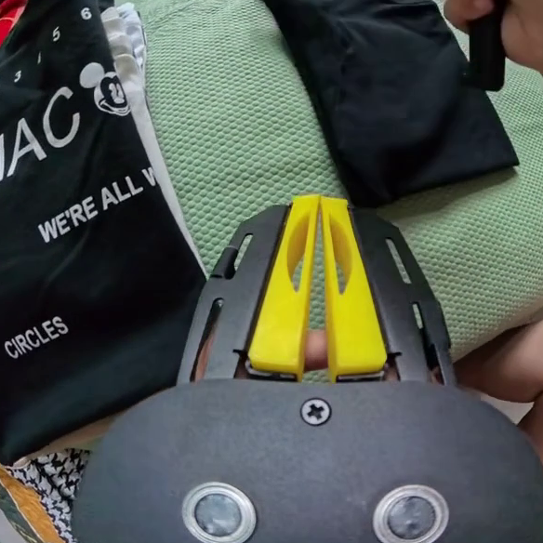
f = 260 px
Prompt: Under 10cm from the camera, point column 487, row 201?
Response: No

Prompt: Is point column 468, row 184 nearer the camera than point column 349, row 310, or is it the reverse? Answer in a sentence.
Response: Point column 349, row 310 is in front.

Prompt: Tell me the distance from the viewpoint to point column 135, row 26. Tell me briefly.
Response: Close to 19.1cm.

Prompt: Work out how far point column 349, row 130 is from the camera's viewpoint. Tell me briefly.
Response: Roughly 22.3cm from the viewpoint.

